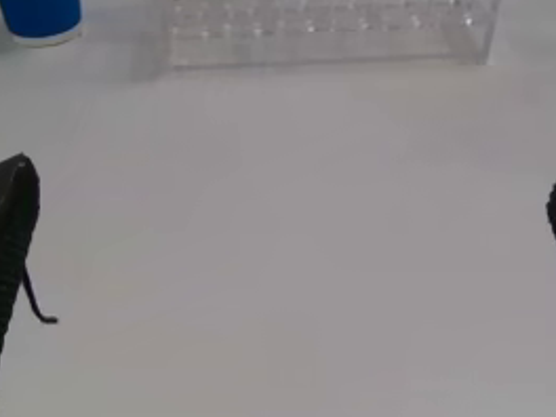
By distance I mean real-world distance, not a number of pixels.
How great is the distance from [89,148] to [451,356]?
248mm

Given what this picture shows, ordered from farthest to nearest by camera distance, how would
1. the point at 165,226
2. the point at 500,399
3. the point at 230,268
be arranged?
the point at 165,226 → the point at 230,268 → the point at 500,399

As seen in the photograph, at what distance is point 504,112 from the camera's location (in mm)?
444

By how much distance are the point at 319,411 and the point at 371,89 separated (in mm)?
253

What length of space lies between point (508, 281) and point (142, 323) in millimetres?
176

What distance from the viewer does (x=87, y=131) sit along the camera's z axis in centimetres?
43.4

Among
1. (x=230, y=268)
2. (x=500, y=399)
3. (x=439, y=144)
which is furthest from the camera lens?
(x=439, y=144)

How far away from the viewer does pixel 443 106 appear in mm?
451

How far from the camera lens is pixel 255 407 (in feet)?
0.929

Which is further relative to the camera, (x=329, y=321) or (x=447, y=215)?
(x=447, y=215)

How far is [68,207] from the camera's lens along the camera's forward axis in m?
0.377

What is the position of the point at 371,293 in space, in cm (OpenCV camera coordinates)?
(4.4, 4.1, 33.0)

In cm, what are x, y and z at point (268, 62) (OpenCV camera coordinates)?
(-0.8, -10.6, 49.3)

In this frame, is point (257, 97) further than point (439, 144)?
Yes

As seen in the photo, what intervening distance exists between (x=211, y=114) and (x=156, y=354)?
0.629 ft

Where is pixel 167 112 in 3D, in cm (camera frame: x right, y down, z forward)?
(-7.4, -6.4, 44.8)

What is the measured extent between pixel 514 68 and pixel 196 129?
0.748ft

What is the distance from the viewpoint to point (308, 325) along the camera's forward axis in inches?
12.40

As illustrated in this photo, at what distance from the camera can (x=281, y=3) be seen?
471 millimetres

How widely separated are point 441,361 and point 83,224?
0.648 ft

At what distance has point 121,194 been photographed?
0.385m

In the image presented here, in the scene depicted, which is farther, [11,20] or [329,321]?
[11,20]

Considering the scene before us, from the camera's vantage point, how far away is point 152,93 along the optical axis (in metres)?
0.467
